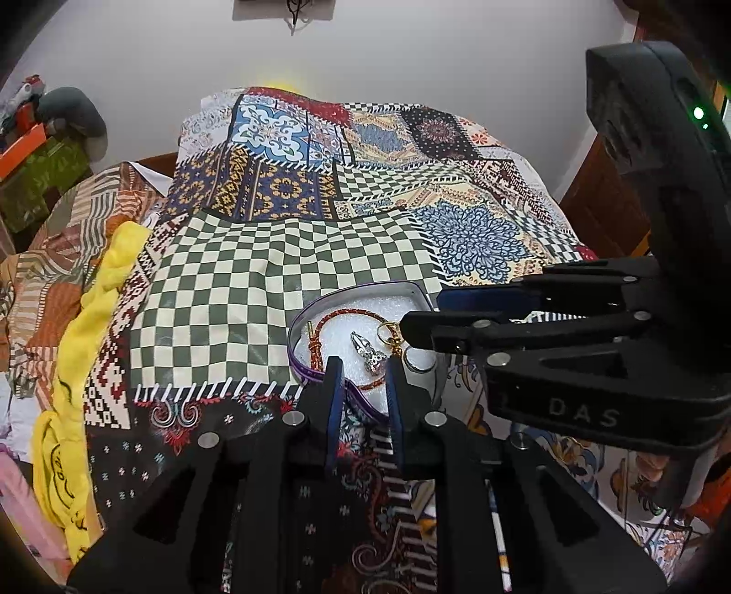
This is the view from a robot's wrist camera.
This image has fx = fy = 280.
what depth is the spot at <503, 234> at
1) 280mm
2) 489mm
1
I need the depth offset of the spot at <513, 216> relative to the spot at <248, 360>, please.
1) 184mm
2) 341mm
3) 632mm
1
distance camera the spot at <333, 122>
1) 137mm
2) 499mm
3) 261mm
2
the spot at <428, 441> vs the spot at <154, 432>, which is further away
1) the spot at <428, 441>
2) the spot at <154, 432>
2
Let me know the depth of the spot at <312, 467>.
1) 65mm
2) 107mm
1
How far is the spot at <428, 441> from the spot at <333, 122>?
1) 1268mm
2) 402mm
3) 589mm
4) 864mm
3
